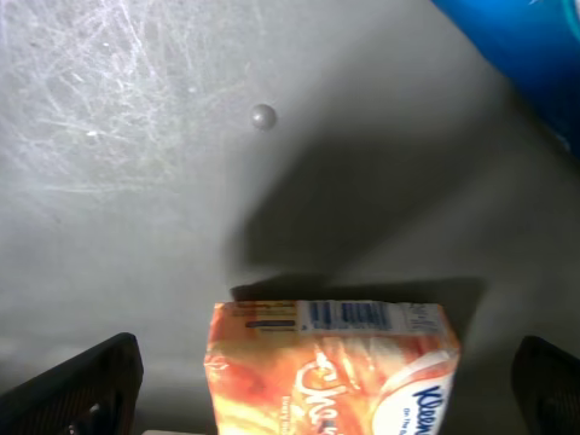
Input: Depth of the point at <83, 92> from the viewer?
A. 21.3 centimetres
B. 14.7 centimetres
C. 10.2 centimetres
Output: C. 10.2 centimetres
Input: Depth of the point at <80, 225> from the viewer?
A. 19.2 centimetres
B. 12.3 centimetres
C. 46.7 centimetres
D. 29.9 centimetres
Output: B. 12.3 centimetres
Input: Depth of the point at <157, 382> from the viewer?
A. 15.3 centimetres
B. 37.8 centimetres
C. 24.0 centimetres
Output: A. 15.3 centimetres
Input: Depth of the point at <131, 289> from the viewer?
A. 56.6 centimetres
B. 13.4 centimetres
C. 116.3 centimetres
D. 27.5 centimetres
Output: B. 13.4 centimetres
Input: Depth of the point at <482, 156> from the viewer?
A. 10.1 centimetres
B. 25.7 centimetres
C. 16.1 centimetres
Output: A. 10.1 centimetres
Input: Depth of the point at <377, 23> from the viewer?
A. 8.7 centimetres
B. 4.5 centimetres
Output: A. 8.7 centimetres
